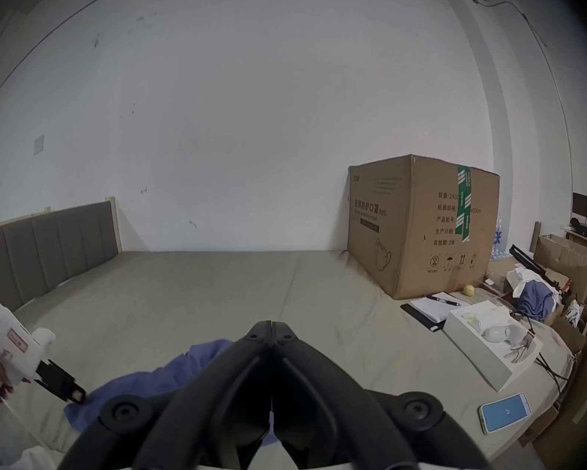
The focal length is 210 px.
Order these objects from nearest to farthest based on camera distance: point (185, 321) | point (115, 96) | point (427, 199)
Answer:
1. point (185, 321)
2. point (427, 199)
3. point (115, 96)

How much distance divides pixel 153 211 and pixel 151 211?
17mm

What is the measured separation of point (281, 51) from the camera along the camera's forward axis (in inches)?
38.03

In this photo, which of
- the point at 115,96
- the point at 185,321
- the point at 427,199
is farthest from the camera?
the point at 115,96

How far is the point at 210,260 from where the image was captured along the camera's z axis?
103.9cm

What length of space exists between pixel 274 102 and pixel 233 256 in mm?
898

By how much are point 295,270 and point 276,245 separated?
1.100ft

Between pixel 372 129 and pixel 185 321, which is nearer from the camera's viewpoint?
pixel 185 321

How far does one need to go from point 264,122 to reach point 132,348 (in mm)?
1177

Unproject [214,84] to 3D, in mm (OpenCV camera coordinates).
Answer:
(-441, -890, 979)

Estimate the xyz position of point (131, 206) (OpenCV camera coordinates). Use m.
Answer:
(-1.041, -0.185, 1.088)

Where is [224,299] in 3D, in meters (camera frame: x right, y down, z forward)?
(-0.229, 0.219, 0.665)

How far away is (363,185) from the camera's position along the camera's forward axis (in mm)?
985

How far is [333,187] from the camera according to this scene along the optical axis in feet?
3.906

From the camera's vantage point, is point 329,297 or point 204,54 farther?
point 204,54

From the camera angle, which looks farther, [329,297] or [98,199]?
[98,199]

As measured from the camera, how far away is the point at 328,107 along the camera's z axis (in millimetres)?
1077

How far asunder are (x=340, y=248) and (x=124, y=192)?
144.6cm

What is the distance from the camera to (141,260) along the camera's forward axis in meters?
0.971

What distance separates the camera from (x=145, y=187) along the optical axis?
1.073 metres

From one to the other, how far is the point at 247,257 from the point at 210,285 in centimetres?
36.6

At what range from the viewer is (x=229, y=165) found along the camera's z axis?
110.6cm

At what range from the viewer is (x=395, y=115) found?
1.118 metres
